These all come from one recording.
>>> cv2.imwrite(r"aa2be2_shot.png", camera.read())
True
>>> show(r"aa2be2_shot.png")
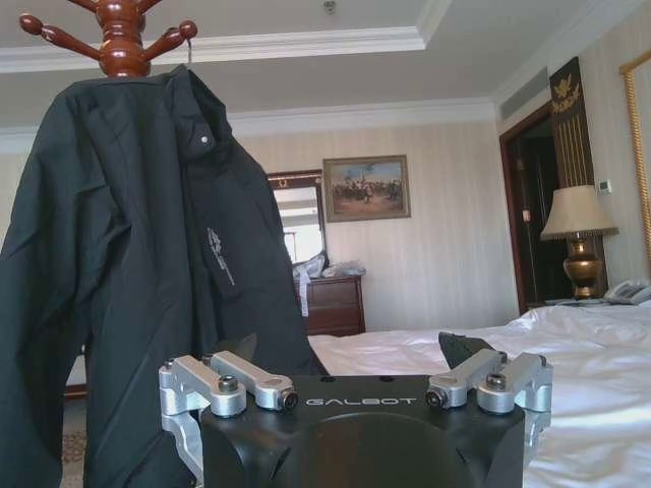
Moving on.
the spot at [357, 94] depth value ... 12.1 feet.
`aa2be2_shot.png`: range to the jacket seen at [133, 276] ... 1.8 feet.
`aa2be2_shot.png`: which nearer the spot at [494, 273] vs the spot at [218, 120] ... The spot at [218, 120].
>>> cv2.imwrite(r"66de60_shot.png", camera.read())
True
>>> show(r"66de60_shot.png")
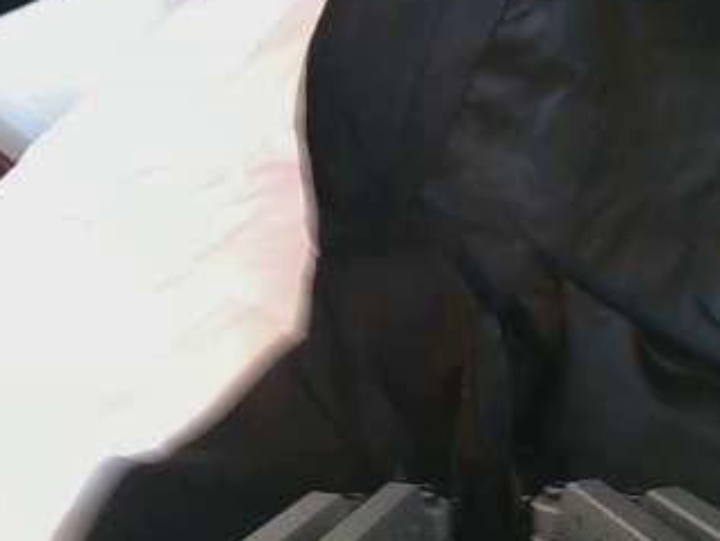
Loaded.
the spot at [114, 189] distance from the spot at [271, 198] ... 1.1 feet.
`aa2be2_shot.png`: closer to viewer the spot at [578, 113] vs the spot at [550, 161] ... The spot at [578, 113].
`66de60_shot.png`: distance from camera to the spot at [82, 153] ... 3.3 feet.
